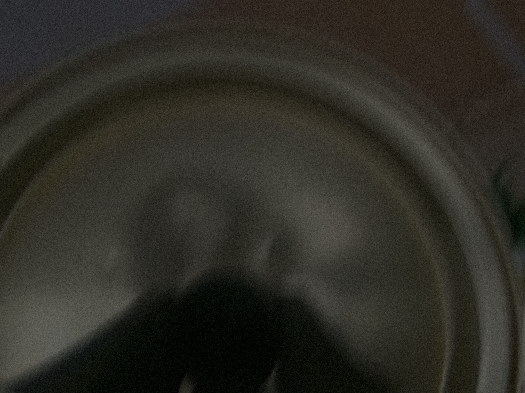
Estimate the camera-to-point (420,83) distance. Somewhere near 12.7 in.
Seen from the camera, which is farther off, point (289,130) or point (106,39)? Point (106,39) lies farther out.
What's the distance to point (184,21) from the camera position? Roughly 13.0 in from the viewpoint.
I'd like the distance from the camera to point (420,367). Somewhere near 5.9 in.
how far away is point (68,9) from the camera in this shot It's 12.8 in away.
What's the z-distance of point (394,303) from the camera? Somewhere near 6.1 in.
